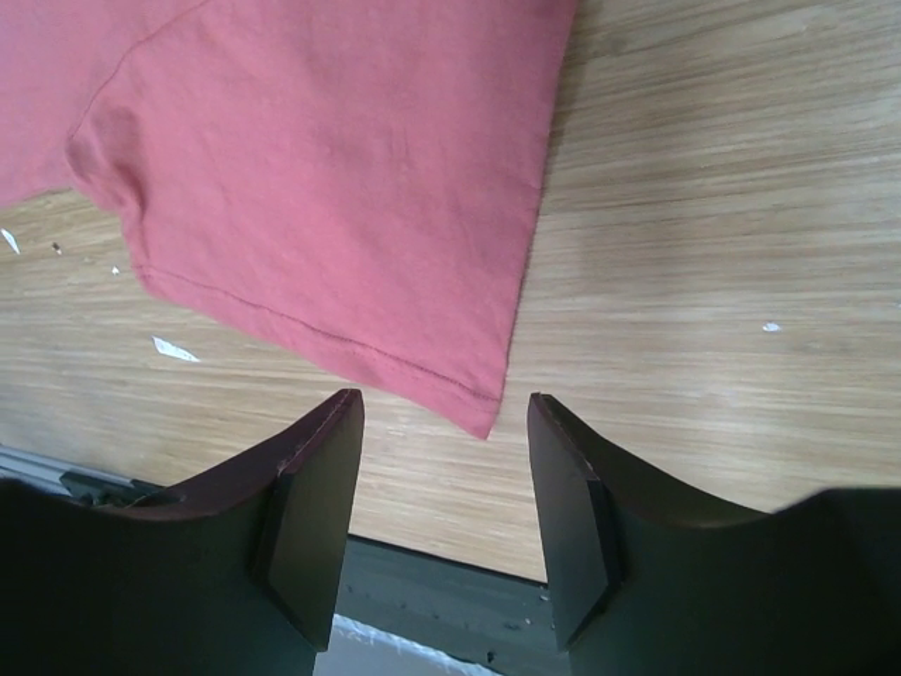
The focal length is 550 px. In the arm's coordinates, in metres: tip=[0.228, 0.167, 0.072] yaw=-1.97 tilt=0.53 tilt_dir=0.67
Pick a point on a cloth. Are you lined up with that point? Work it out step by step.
Cloth: at (317, 168)
Going straight down, the gripper lands at: (525, 296)
Gap right in the picture: about -0.083 m
Gap up in the picture: about 0.034 m
Picture right, in the arm's axes = (cos(yaw), sin(yaw)) = (cos(-1.97), sin(-1.97)) = (-0.389, -0.921)
Picture up, in the arm's axes = (-sin(yaw), cos(yaw)) = (0.921, -0.389)
Move = gap right * picture right + gap up * picture up = -0.083 * (-0.389, -0.921) + 0.034 * (0.921, -0.389) = (0.064, 0.063) m
Target = tip + move = (0.228, 0.167) + (0.064, 0.063) = (0.292, 0.230) m
Length of the move = sqrt(0.064^2 + 0.063^2) = 0.090 m
Lined up (within 0.02 m)? 0.090 >= 0.02, so no
